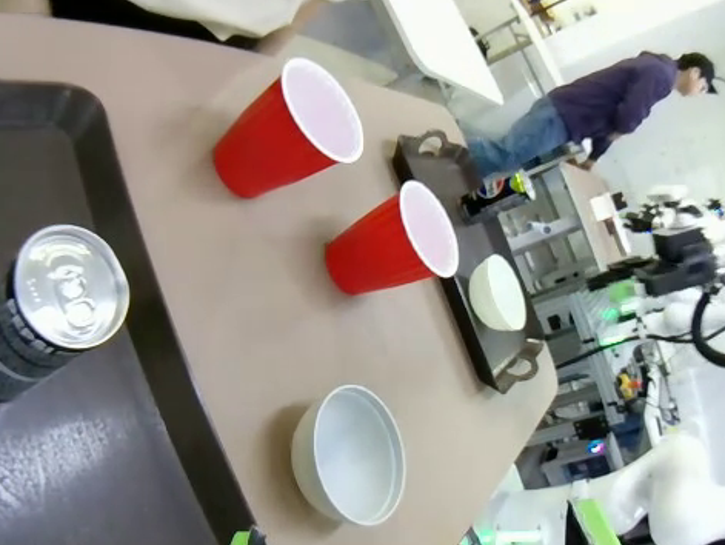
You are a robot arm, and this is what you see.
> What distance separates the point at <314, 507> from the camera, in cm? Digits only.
42.8
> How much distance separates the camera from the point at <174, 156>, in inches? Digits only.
16.6
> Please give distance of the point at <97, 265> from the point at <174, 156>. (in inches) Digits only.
9.1
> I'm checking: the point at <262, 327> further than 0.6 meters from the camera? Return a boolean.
False
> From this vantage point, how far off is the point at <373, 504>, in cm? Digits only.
46.2
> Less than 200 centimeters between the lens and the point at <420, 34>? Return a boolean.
True
